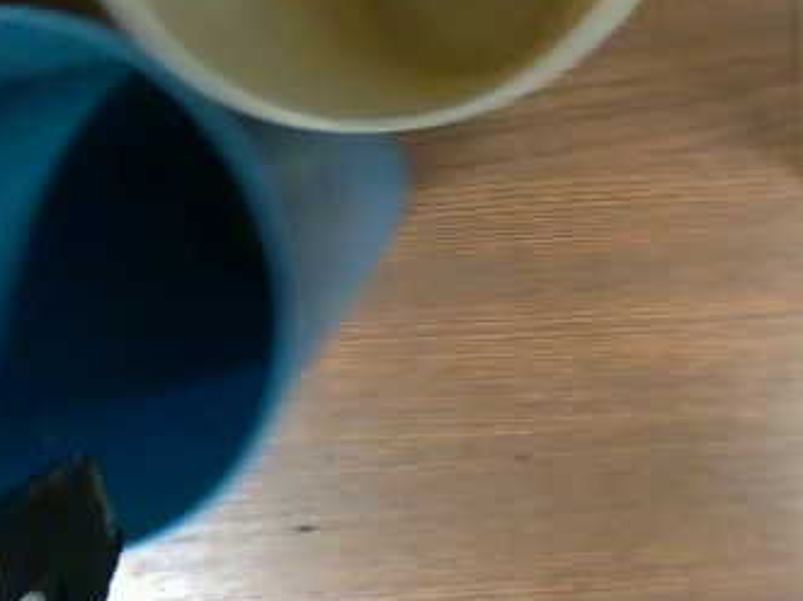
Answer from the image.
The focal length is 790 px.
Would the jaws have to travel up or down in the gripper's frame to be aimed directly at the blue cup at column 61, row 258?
down
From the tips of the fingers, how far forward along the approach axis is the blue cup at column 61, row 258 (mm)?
103 millimetres
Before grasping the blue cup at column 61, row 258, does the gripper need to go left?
yes
